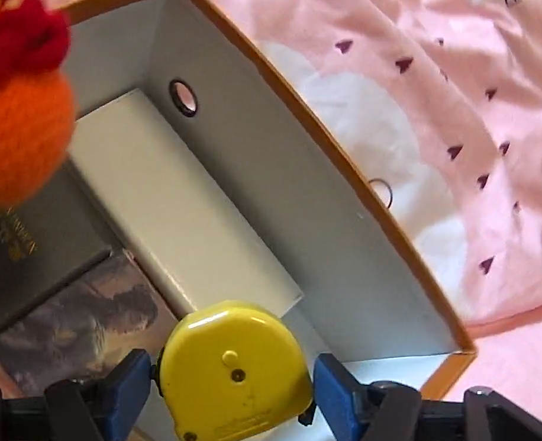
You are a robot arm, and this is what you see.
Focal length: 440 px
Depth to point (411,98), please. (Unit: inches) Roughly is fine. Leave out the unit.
12
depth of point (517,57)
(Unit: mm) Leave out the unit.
402
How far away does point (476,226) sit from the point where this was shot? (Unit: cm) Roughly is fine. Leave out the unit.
32
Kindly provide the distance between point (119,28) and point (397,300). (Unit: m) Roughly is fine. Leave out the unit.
0.17
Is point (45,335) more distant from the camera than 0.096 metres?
yes
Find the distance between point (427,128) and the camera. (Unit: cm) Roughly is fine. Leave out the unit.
32
